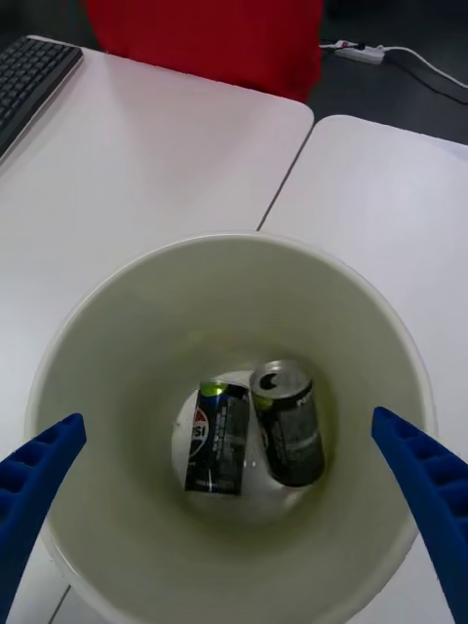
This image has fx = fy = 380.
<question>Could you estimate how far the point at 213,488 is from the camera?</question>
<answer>approx. 32.2cm</answer>
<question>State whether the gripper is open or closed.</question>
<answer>The gripper is open.</answer>
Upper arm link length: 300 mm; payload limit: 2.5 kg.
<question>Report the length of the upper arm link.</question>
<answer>The upper arm link is 300 mm long.</answer>
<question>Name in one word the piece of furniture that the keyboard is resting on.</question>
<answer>Table</answer>
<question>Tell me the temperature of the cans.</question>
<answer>Can't tell from the photo.</answer>
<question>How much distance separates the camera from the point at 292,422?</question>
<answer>approx. 28.3cm</answer>
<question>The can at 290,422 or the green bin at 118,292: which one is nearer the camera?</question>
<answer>the green bin</answer>
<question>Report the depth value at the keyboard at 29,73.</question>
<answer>approx. 63.7cm</answer>
